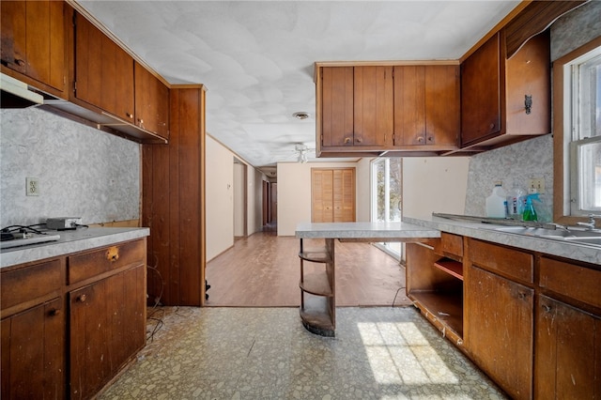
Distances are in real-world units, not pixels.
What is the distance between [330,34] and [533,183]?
1.83m

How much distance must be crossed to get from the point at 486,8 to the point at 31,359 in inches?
122

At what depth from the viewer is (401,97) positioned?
2.18 m

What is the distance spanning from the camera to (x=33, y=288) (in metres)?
1.03

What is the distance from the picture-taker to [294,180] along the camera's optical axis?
24.3 ft

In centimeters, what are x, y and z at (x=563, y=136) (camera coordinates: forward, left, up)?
(150, -166, 40)

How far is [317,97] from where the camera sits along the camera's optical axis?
220cm

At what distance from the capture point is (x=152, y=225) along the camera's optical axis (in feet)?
8.36

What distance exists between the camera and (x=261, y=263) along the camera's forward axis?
426cm

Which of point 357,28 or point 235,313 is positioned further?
point 235,313

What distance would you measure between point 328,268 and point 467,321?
1.06 metres

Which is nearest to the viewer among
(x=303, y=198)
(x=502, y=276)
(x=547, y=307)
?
(x=547, y=307)

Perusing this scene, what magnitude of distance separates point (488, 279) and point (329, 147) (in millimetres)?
1506

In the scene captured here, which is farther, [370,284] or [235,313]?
[370,284]

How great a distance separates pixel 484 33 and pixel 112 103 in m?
2.83

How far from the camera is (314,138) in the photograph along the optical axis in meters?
4.67

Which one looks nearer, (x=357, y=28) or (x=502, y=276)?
(x=502, y=276)

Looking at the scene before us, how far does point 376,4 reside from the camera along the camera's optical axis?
151 cm

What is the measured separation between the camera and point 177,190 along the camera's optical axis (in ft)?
8.36

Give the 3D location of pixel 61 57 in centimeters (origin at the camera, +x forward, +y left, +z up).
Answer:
(141, 141, 84)

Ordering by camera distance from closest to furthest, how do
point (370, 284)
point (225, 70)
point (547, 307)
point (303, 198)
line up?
point (547, 307)
point (225, 70)
point (370, 284)
point (303, 198)

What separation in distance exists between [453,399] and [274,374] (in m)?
1.05

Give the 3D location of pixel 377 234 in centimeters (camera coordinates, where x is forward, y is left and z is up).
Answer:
(185, -60, -27)
